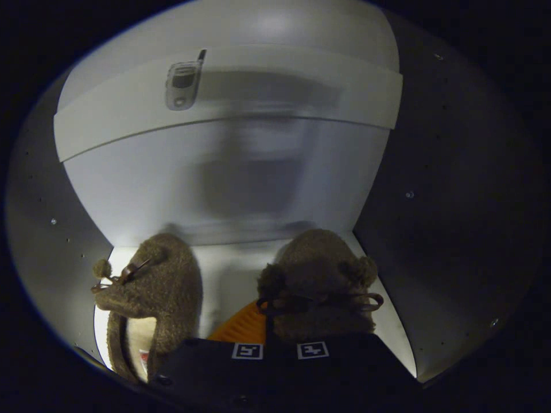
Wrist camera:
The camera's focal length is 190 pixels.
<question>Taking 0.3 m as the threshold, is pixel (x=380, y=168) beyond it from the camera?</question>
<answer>no</answer>
